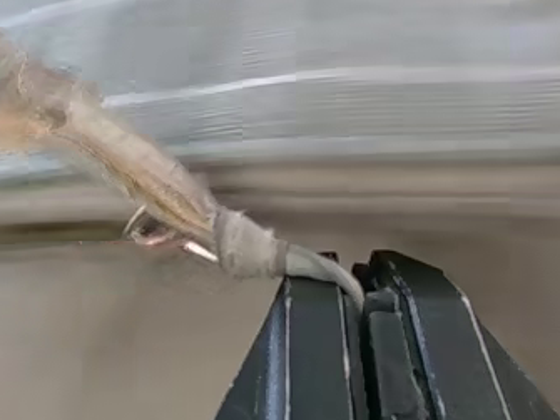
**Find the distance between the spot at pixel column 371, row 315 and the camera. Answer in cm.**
7.3 cm

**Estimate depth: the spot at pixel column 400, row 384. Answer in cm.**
6.4 cm

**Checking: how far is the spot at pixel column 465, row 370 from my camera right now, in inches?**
2.5 in

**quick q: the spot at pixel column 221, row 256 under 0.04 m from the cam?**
no

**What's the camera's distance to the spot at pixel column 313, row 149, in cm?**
10.4 cm

